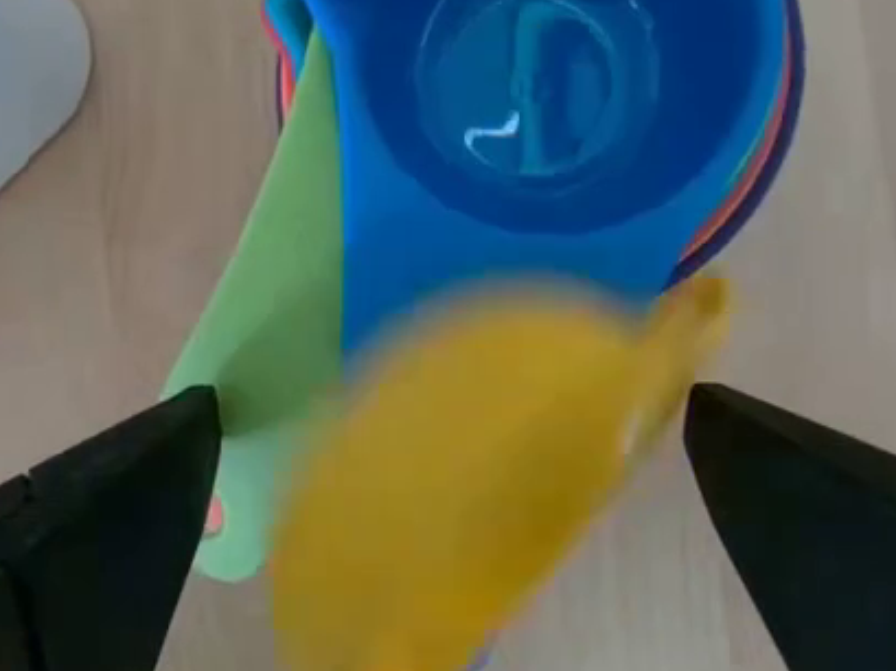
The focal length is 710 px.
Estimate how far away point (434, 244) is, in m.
0.11
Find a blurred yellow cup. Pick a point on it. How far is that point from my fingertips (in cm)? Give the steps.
Where the fingertips would meet: at (451, 413), depth ~ 10.9 cm
Blurred yellow cup: at (467, 472), depth ~ 8.9 cm
Ahead = object depth - fingertip depth = 8.9 - 10.9 = -2.0 cm
Right of the fingertips ~ 0.0 cm
Down from the fingertips ~ 0.4 cm
Distance = sqrt(ahead**2 + right**2 + down**2) = sqrt((-2.0)**2 + 0.0**2 + 0.4**2) = 2.0 cm
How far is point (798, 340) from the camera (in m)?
0.16
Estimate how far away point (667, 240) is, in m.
0.10
